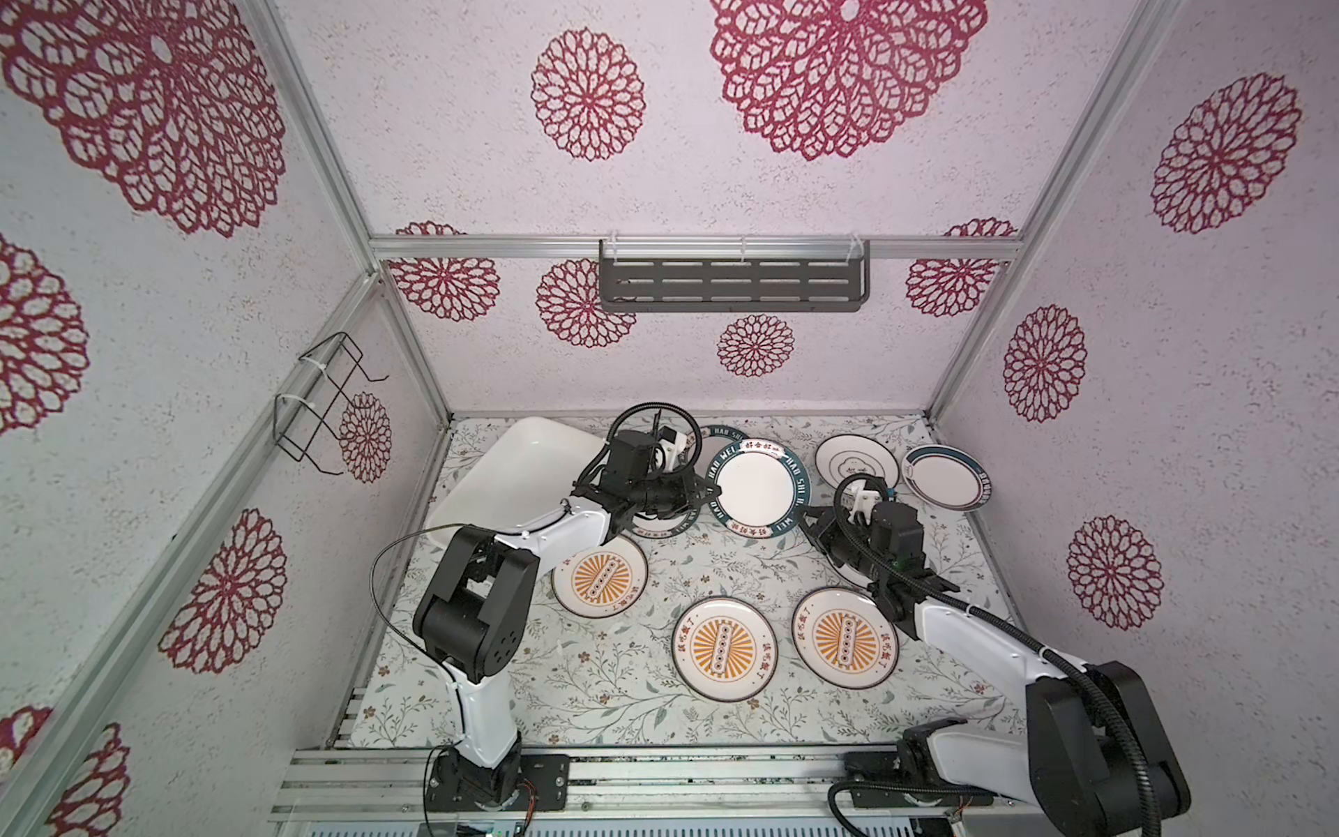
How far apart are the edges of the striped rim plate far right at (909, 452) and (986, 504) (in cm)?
18.1
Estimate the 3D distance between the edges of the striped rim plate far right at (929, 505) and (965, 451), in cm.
17.2
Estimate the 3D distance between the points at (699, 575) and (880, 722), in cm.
37.3
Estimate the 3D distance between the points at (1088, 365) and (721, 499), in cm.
63.8
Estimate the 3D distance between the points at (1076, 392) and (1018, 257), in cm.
28.0
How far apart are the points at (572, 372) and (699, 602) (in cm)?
59.6
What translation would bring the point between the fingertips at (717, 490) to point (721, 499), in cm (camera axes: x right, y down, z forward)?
0.6, 1.4, -1.1
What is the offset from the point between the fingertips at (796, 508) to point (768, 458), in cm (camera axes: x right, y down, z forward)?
-4.0, -8.5, 3.7
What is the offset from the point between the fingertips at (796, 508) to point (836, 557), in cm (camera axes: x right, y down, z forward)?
4.0, 6.7, -8.5
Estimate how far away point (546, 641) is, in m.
0.895
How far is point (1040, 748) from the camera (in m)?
0.449
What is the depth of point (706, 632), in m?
0.898
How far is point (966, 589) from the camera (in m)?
0.957
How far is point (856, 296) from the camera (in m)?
0.956
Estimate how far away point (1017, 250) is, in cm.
95.7
